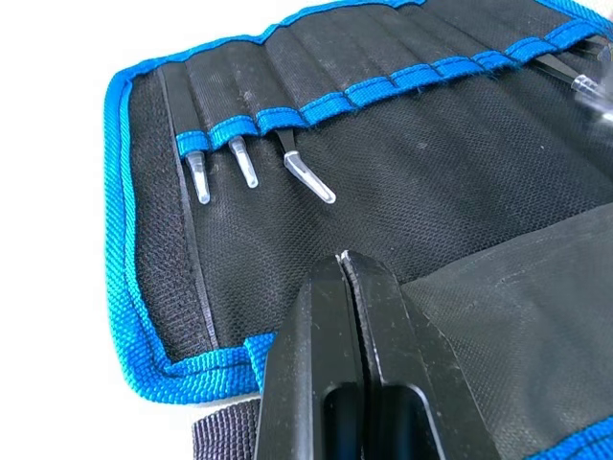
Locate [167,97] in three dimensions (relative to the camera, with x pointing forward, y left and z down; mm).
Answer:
(150, 56, -53)

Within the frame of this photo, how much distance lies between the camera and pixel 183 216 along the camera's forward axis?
11.2 cm

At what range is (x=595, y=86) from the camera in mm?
135

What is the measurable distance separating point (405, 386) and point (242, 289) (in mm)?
51

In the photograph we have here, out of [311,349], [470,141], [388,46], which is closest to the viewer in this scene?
[311,349]

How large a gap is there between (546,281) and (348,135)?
0.075m

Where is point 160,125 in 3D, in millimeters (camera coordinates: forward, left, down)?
(139, 54, -39)

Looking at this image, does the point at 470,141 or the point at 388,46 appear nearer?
the point at 470,141

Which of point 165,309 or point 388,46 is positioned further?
point 388,46

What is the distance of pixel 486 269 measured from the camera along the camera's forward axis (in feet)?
0.331

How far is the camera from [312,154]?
0.417ft

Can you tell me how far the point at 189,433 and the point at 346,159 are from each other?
9.0 cm

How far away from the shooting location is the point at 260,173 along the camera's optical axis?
0.394 feet

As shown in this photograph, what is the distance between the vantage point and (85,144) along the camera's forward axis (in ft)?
0.439

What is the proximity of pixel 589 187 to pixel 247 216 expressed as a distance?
0.103 metres

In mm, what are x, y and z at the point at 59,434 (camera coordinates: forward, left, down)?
(80, 53, 44)

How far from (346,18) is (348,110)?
0.075m

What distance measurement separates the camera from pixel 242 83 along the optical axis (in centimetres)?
15.1

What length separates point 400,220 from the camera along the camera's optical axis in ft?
0.354

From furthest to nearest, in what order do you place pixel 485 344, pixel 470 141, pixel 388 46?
pixel 388 46 > pixel 470 141 > pixel 485 344

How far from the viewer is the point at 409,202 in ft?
0.361

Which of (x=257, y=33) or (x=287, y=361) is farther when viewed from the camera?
(x=257, y=33)

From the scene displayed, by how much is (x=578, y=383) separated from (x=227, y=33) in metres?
0.190
